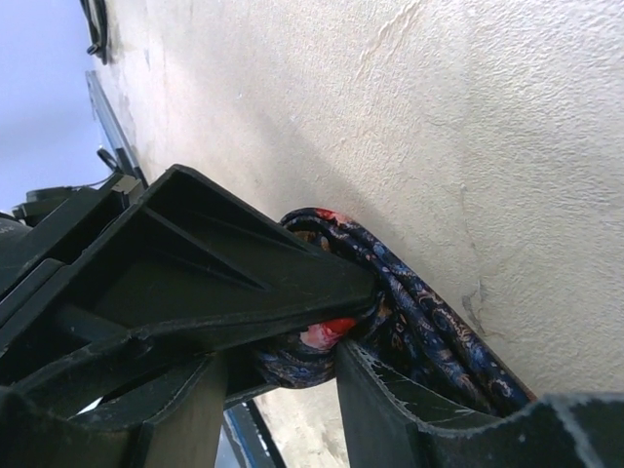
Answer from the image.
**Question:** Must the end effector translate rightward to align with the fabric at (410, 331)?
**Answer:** Yes

